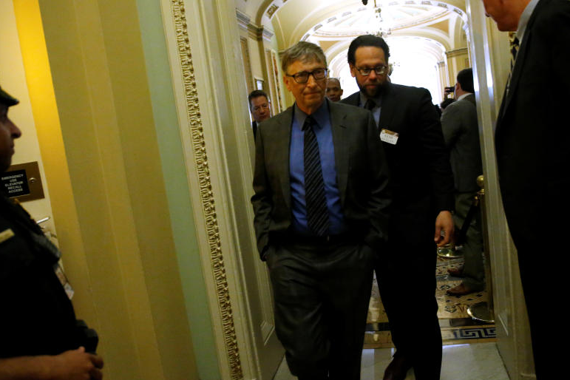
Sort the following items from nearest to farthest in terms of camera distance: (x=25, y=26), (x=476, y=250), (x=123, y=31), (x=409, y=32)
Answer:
(x=25, y=26)
(x=123, y=31)
(x=476, y=250)
(x=409, y=32)

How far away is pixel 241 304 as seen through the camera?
8.48 ft

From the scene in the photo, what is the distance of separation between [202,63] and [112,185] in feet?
2.44

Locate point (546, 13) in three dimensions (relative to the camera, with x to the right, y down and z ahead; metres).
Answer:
(0.78, -0.52, 1.41)

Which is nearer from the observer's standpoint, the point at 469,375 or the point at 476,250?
the point at 469,375

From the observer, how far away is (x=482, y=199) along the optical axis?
3366 mm

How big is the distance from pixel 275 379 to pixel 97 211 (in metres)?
1.51

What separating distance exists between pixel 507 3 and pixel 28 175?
1850mm

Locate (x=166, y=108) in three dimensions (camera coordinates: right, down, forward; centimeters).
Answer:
(-60, -41, 246)

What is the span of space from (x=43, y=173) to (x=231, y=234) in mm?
945

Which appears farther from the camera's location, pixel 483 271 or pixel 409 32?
pixel 409 32

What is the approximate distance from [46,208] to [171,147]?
2.34ft

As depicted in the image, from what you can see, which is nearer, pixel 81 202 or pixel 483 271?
pixel 81 202

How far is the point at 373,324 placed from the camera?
3556 millimetres

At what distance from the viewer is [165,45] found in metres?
2.42

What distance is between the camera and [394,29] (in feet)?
55.4

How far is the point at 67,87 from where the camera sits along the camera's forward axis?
2000mm

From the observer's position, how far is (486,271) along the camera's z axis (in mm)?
3283

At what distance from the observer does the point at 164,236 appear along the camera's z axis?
8.08 feet

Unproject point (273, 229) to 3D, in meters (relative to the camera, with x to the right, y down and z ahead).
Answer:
(-0.05, 0.17, 2.07)

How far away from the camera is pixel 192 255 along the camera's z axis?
257 cm

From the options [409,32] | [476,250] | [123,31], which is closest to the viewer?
[123,31]

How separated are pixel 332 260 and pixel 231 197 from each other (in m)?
0.73
